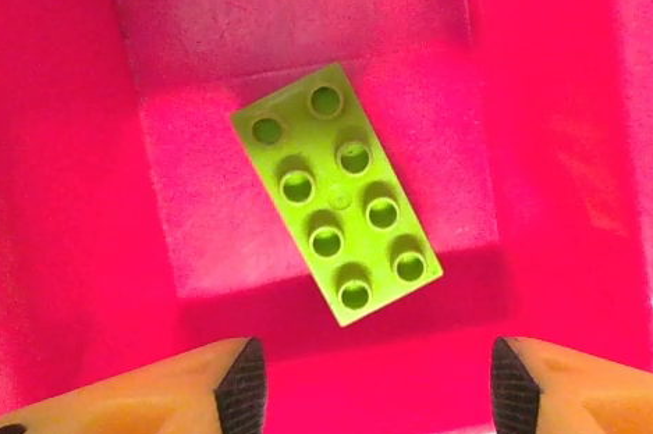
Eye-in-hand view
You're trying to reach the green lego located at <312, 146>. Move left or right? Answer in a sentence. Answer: In this image, the green lego located at <312, 146> sits on the gripper's left.
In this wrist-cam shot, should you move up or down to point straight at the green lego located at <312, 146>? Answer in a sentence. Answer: Going by the hand-eye camera, the hand must shift toward the green lego located at <312, 146> up.
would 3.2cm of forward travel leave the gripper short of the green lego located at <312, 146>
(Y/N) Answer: Y
